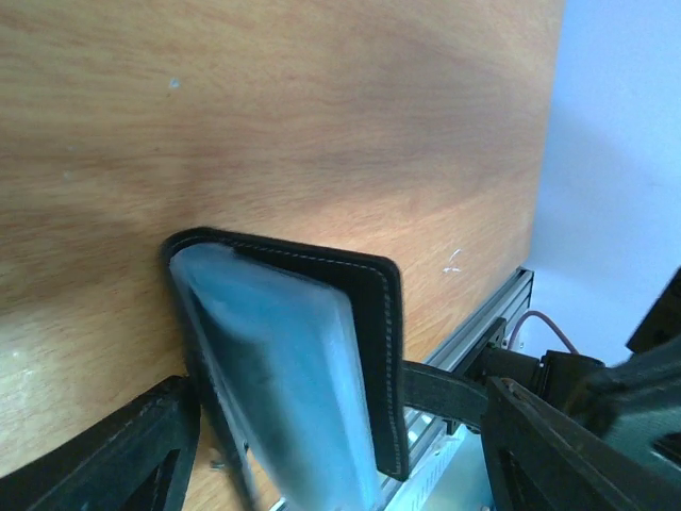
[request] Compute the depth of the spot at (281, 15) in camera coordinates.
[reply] About 16.2 cm.
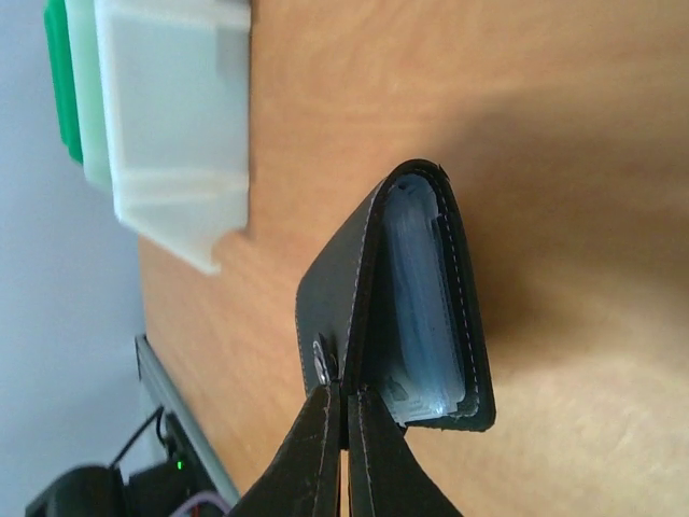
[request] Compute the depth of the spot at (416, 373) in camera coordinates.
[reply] About 11.9 cm.
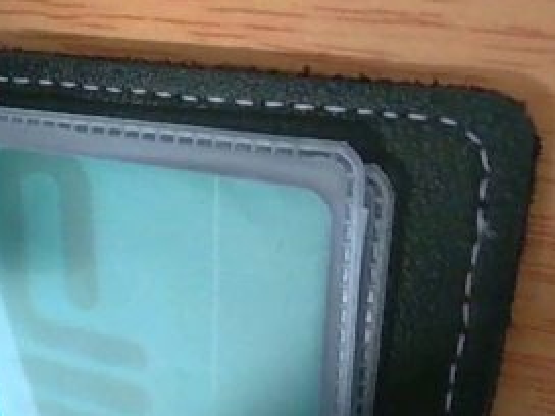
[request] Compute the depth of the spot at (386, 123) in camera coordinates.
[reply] About 7.5 cm.
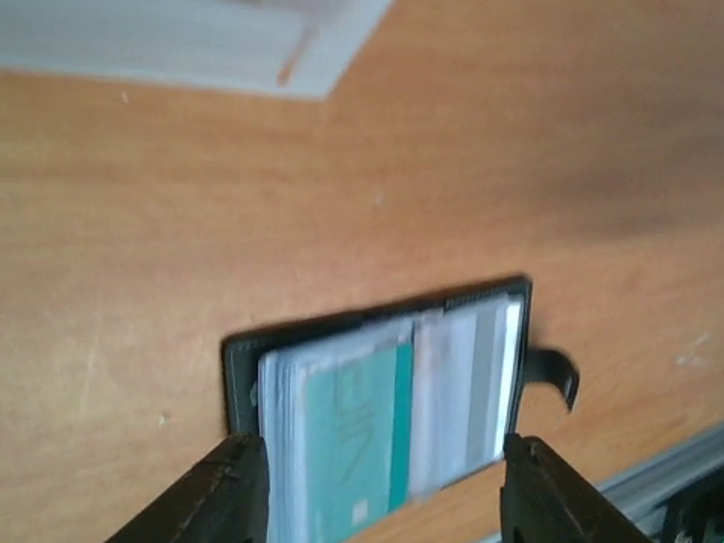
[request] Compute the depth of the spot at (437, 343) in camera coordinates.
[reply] About 26.4 cm.
